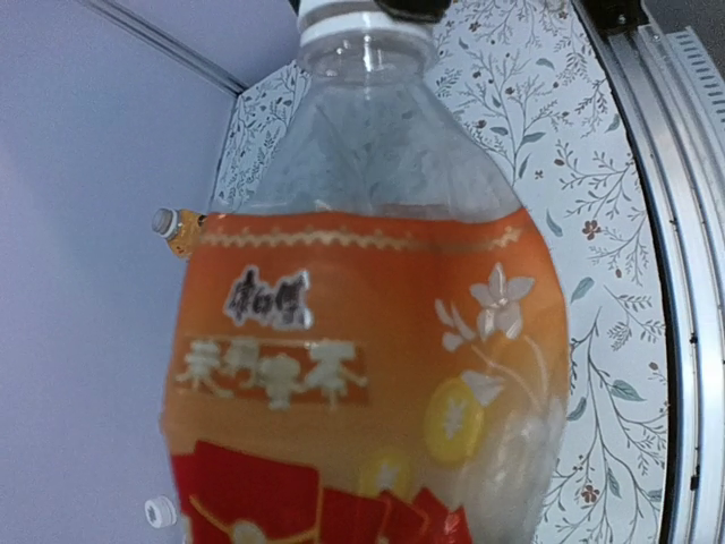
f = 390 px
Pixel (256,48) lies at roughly 75.2 cm from the camera.
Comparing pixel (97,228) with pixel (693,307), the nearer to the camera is pixel (693,307).
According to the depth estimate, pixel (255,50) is 75.9 cm from the camera.
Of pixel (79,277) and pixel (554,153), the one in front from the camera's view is pixel (554,153).
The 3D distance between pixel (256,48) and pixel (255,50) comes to 0.8 cm.
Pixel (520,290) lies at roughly 4.9 cm from the camera.
